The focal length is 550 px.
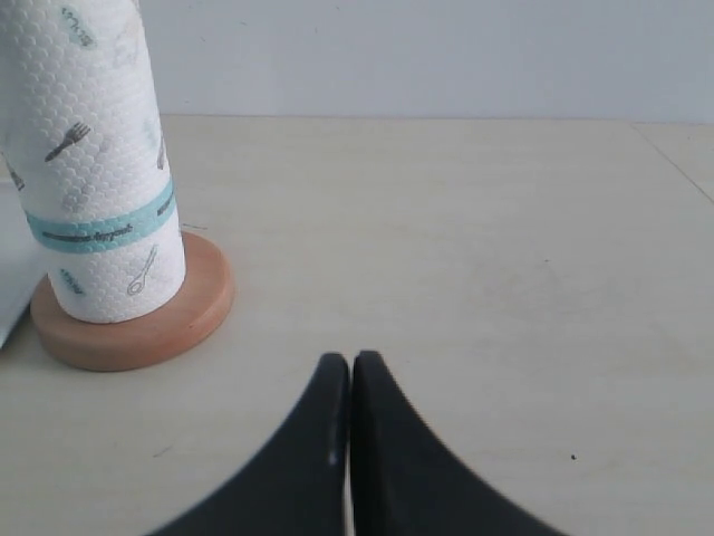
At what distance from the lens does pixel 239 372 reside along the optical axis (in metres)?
0.34

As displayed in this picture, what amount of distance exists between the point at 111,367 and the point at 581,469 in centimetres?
27.4

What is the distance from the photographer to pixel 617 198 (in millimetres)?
527

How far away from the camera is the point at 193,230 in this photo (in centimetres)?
46.7

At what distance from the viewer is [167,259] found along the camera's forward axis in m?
0.34

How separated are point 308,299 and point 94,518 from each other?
184mm

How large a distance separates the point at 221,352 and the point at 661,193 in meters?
0.44

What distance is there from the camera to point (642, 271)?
17.09 inches

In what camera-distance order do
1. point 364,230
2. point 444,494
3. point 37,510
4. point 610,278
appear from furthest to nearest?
1. point 364,230
2. point 610,278
3. point 37,510
4. point 444,494

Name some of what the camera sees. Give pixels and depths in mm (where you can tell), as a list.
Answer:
- roll [99, 168]: 274 mm
- tray [10, 280]

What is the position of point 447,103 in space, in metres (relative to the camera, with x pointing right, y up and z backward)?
(0.112, 0.171, -0.666)

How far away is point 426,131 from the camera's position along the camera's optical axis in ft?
2.12

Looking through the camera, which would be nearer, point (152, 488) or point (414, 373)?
point (152, 488)

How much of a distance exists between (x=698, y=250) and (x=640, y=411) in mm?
202

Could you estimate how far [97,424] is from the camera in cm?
30.7

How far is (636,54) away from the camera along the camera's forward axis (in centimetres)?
63.2

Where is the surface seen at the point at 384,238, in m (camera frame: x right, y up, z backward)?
(0.024, 0.006, -0.463)
